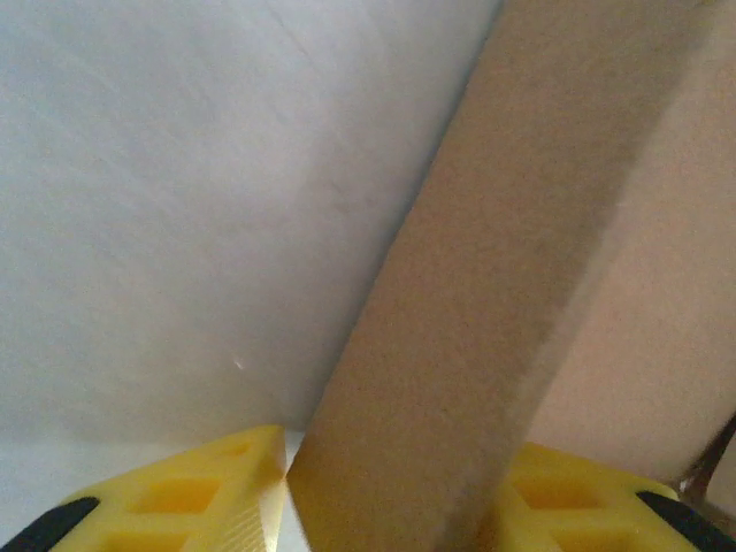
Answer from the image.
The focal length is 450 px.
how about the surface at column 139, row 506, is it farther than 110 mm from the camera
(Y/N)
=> N
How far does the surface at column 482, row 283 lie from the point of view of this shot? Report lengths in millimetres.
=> Roughly 69 mm from the viewpoint.
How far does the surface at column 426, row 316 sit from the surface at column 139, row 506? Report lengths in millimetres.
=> Just about 51 mm.
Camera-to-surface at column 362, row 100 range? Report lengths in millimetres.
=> That's 77 mm.
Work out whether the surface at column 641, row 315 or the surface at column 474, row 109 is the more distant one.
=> It's the surface at column 641, row 315.
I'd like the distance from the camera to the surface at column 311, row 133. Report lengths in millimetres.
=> Somewhere near 75 mm.
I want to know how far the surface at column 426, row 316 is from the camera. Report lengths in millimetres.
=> 76 mm.
